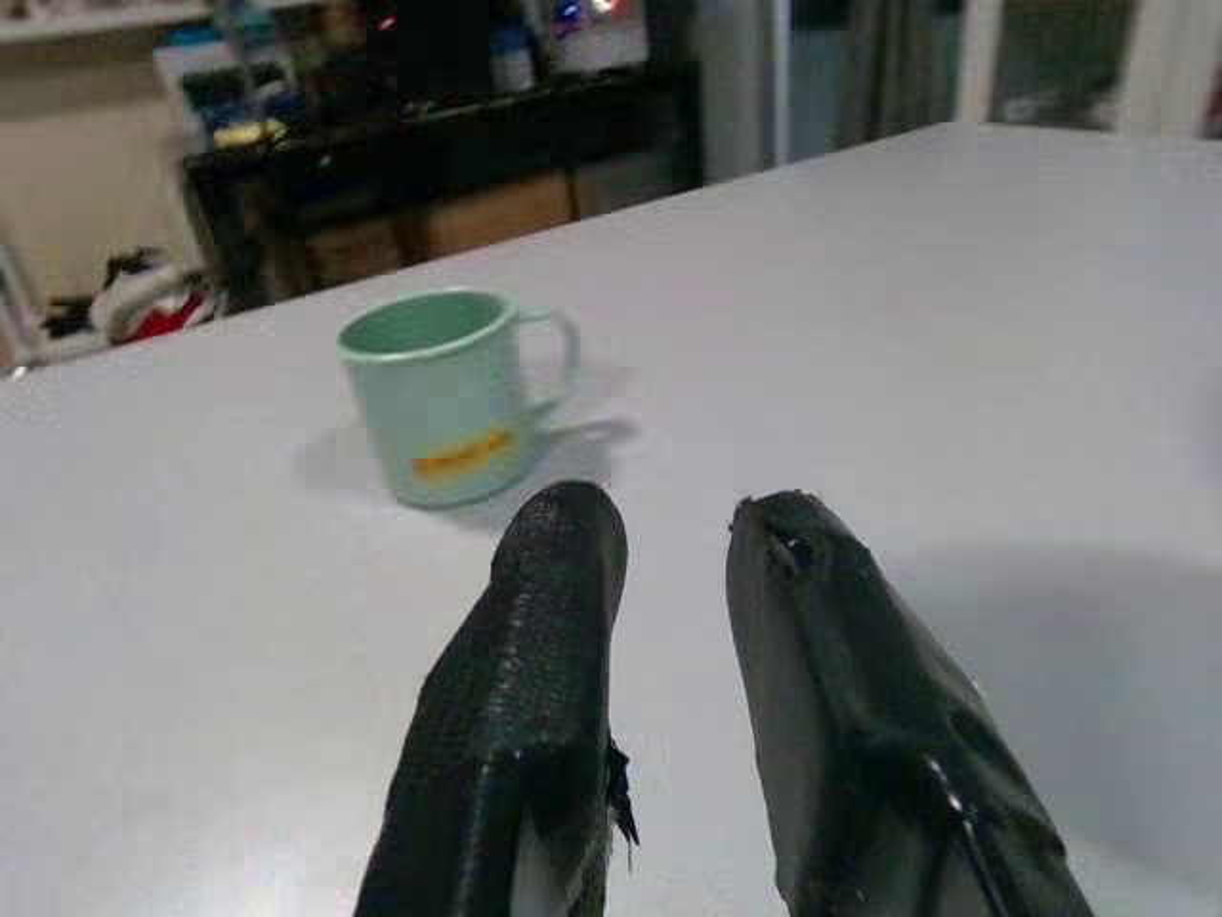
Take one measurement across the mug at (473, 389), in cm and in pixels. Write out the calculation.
Physical span ≈ 10.1 cm
Endpoints: (441, 291), (505, 485)
Apparent span = sqrt((505 - 441)^2 + (485 - 291)^2) = 204 px
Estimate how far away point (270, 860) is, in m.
0.22
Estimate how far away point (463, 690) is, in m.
0.06
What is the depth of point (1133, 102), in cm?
108.2
